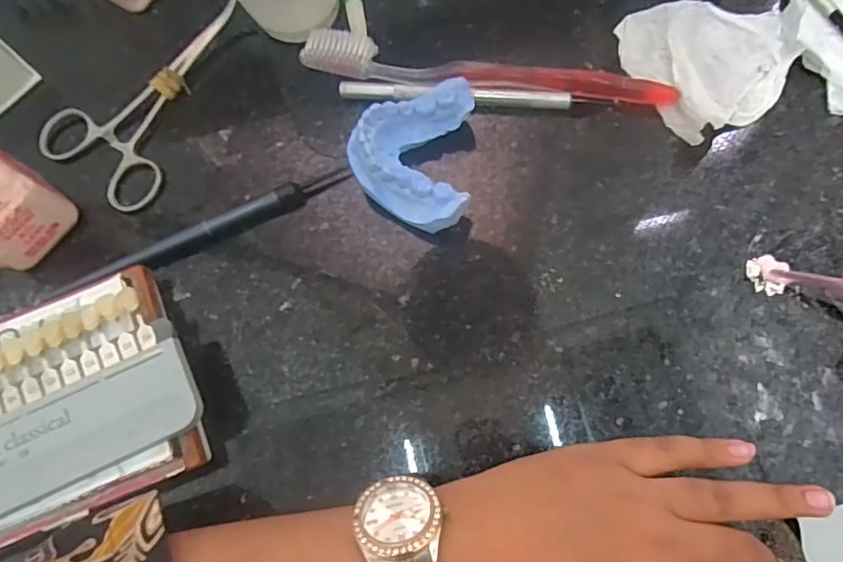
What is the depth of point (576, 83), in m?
0.28
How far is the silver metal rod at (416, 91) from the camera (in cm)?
28.4
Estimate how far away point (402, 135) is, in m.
0.25
